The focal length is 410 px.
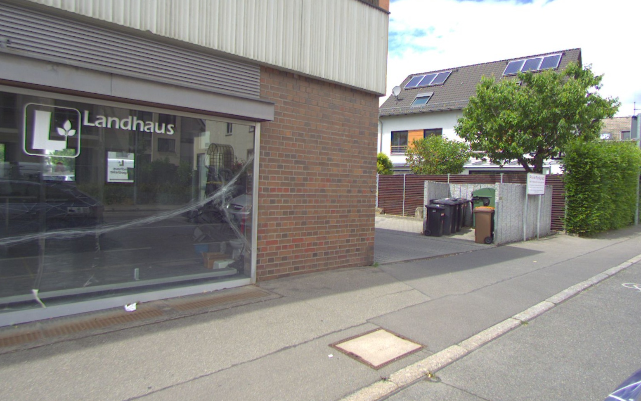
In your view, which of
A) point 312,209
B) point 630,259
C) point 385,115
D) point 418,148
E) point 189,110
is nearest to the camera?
point 189,110

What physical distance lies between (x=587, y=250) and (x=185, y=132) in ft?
38.5

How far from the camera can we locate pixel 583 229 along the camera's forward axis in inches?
536

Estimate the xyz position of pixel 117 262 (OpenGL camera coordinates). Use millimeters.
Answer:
(-3248, -956, -6360)

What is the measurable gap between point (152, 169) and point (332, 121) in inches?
425

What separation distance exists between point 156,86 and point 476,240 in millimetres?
9502

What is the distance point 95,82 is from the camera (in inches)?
156

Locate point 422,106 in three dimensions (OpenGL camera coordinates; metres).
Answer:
(7.25, 6.43, -29.68)

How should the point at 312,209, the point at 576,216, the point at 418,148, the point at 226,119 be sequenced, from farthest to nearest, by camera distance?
the point at 418,148, the point at 576,216, the point at 312,209, the point at 226,119

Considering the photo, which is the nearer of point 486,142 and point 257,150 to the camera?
point 257,150

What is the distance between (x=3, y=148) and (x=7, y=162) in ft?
1.44

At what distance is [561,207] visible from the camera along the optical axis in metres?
14.4

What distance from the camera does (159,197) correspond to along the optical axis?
48.5ft

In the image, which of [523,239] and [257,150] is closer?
[257,150]

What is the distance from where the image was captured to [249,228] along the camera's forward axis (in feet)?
19.4

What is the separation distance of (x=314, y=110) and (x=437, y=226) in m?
7.26

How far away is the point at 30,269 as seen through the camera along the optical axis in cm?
562

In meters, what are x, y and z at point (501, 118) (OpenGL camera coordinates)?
(6.47, 2.84, -15.12)

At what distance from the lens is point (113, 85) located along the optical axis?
4.07 m

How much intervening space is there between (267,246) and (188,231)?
18.0 feet

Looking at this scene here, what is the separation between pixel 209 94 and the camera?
15.8ft

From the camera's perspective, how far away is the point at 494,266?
8.11 m

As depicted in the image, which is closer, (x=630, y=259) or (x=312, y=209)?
(x=312, y=209)
